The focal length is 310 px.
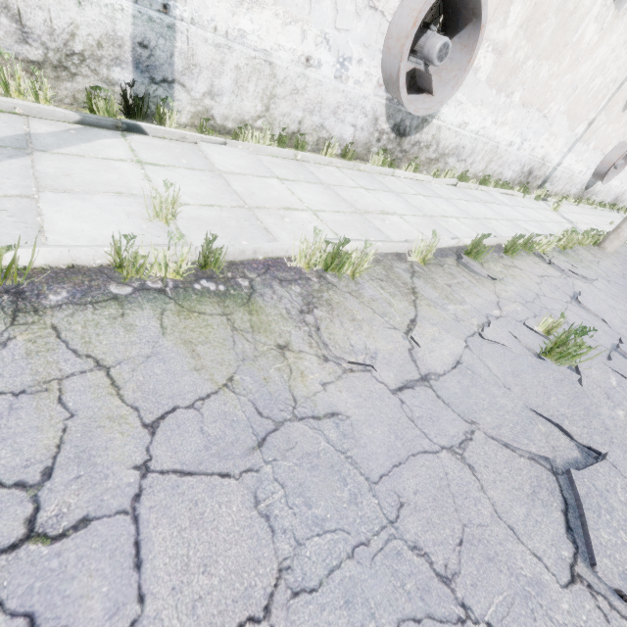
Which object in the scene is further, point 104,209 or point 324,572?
point 104,209

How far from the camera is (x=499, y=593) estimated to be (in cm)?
162

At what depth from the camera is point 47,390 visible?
1617mm

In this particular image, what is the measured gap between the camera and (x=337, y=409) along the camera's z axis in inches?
83.8

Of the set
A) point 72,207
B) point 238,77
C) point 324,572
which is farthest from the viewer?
point 238,77

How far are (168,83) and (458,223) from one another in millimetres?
5821

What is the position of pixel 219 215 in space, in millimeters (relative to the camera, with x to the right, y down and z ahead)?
(-1060, -1115, 3551)

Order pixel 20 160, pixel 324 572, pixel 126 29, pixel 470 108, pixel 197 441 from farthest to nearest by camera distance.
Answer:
pixel 470 108 → pixel 126 29 → pixel 20 160 → pixel 197 441 → pixel 324 572

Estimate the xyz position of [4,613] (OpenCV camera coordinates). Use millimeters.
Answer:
(-1047, 1017, 1062)

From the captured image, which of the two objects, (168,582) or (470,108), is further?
(470,108)

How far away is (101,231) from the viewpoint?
263 centimetres

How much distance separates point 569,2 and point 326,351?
11908 millimetres

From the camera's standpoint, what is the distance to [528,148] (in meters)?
12.0

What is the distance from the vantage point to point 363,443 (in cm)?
200

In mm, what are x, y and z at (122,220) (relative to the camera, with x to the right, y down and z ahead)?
(-1709, -831, 2812)

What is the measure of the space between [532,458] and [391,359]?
1.26 metres

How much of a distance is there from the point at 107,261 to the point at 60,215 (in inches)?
27.9

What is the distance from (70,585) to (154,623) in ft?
1.12

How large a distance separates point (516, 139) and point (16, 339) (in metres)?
14.4

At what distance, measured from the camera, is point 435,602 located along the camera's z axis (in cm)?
149

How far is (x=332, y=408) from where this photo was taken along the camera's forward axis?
6.96ft

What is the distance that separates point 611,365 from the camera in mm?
3945

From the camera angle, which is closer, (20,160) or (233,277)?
(233,277)
